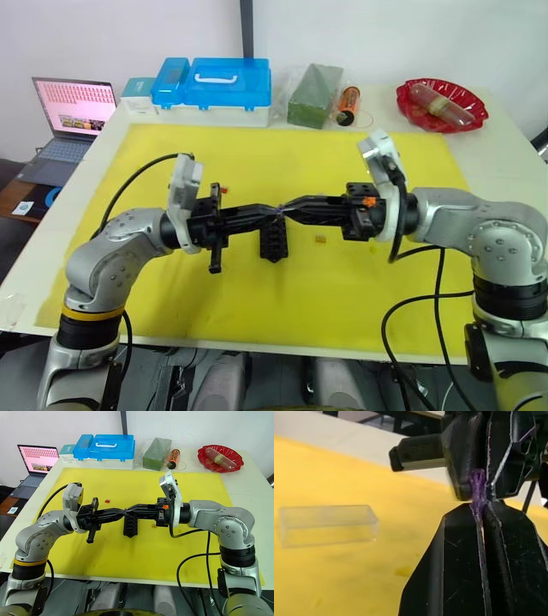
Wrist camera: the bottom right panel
Query: Pick the nearer of the point at <455, 428> and the point at <543, 513>.
Result: The point at <455, 428>
Query: distance from camera to the point at <281, 541>? (in inches) Say it as you would aloud.
Result: Fourteen inches
Query: need distance the point at <485, 432> to the point at <281, 541>
(in inches) Say it as you would aloud.
Result: Eleven inches
Query: Tell me: the point at <547, 431> or the point at <485, 486>, which is nearer the camera?
Result: The point at <485, 486>
Query: Give me the depth of the point at <485, 432>. (in inches) Say it as you would aloud.
Result: Five inches
